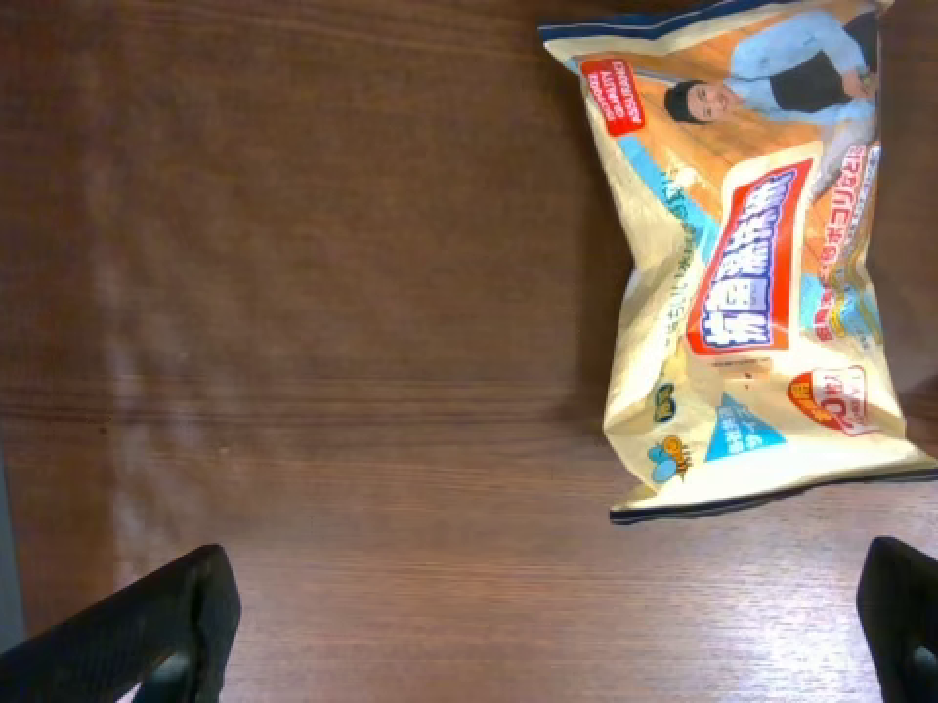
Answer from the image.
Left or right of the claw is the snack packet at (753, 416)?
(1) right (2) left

1

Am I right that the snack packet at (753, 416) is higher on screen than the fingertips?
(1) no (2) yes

2

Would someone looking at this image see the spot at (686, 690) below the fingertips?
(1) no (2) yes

2

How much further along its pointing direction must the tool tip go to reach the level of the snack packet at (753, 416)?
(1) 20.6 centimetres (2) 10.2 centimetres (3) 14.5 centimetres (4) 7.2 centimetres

3

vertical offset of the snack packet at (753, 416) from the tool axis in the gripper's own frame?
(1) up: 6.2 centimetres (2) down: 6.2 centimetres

2

